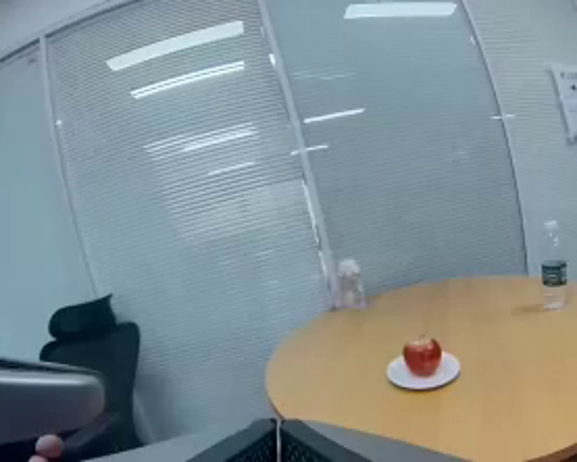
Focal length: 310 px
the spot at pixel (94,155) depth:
1.25 m
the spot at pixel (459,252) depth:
1.40 m
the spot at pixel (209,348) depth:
1.30 m
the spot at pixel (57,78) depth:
1.23 m
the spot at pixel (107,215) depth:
1.26 m
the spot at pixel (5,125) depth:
1.20 m
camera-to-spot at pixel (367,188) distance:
1.36 m
